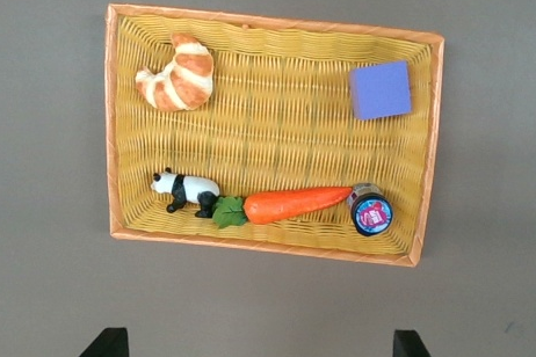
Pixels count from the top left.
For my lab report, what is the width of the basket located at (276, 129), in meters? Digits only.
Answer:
0.279
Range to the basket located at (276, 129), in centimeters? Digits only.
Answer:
60.0
